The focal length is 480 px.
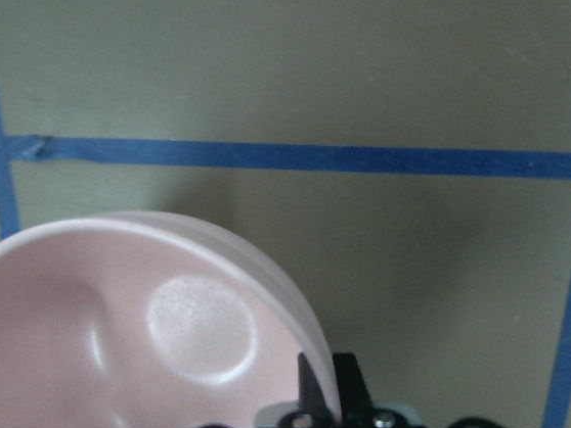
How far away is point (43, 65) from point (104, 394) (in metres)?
0.125

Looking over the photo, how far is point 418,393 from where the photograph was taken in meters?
0.203

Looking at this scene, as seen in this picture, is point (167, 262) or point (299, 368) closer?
point (299, 368)

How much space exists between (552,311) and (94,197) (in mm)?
189

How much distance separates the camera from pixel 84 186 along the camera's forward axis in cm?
19.2

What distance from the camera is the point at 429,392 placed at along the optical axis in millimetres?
203

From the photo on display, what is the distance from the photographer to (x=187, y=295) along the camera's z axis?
0.173 metres

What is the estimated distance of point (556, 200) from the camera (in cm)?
17.4

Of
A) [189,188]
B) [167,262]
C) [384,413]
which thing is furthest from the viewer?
[189,188]

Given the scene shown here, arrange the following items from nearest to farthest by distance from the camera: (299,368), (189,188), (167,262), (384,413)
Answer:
(384,413) → (299,368) → (167,262) → (189,188)

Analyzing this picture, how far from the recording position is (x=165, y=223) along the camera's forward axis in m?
0.148

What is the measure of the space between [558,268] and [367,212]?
76 millimetres

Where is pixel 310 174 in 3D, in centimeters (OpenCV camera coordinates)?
(1.0, -1.5, 18.1)

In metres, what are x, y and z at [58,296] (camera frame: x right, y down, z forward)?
(-0.076, 0.028, 0.161)

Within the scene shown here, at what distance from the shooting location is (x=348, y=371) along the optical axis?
0.144 m

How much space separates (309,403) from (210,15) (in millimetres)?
132

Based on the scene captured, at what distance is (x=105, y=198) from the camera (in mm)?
193

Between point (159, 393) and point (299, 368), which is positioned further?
point (159, 393)

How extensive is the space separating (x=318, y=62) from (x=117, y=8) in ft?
0.246

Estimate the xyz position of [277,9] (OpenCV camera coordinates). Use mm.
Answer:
(-3, -71, 165)

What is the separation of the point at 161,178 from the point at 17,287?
65 mm

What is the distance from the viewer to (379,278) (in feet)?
0.623
